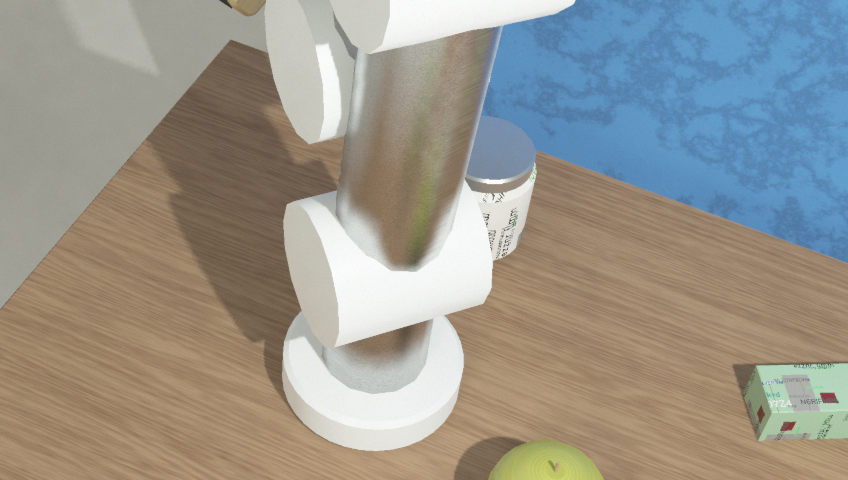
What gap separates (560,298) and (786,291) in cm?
19.3

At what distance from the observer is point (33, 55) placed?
2.161 metres

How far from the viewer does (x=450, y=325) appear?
103.5 centimetres

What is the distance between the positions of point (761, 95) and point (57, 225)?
42.25 inches

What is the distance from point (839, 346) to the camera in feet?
3.623

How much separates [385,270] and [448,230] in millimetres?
48

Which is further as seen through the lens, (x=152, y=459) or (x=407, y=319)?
(x=152, y=459)

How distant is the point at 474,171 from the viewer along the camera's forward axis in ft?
3.476

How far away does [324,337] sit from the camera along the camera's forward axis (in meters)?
0.918

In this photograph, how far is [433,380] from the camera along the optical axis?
99.7 cm

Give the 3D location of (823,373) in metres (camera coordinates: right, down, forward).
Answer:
(0.301, 0.101, 1.035)

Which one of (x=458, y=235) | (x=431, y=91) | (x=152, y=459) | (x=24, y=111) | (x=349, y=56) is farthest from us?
(x=24, y=111)

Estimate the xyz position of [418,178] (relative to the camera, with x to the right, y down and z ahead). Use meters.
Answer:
(-0.003, -0.036, 0.809)

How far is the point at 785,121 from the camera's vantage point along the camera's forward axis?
4.120 feet

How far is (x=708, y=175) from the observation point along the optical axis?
1334mm

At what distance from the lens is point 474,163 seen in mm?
1065

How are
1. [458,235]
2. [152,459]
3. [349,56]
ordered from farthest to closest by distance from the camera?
[152,459], [458,235], [349,56]

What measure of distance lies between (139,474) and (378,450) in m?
0.169

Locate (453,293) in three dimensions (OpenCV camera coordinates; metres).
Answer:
(0.020, 0.035, 0.908)

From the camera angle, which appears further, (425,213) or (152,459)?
(152,459)

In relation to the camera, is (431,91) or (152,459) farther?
(152,459)

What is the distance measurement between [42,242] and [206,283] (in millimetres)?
899

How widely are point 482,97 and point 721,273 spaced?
1.411 feet
